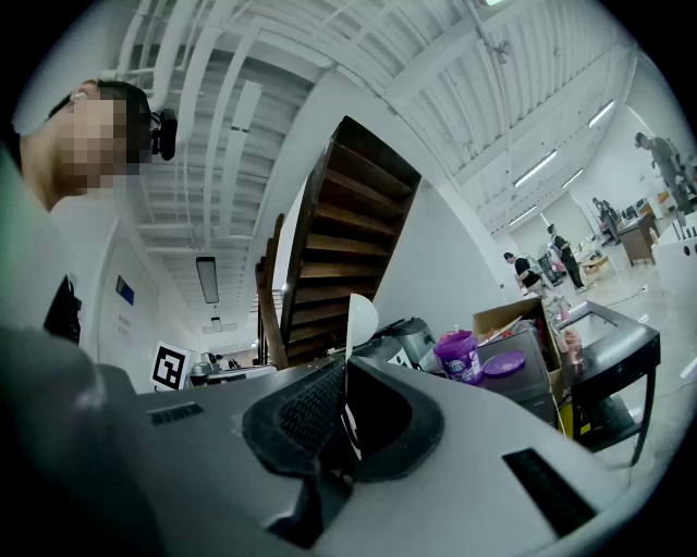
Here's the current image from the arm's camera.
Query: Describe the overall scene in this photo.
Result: A fisheye view shows a large white indoor workspace with exposed ceiling beams and pipes, and a dark wooden staircase in the middle. A person wearing something on their head is close by on the left, while other people stand in the background on the right. Near the gripper are a purple container, a cardboard box of items and a black cart or table.
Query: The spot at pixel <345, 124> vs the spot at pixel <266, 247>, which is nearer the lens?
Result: The spot at pixel <345, 124>.
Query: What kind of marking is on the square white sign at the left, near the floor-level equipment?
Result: A black-and-white fiducial marker pattern
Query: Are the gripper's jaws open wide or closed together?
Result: Closed, or nearly so
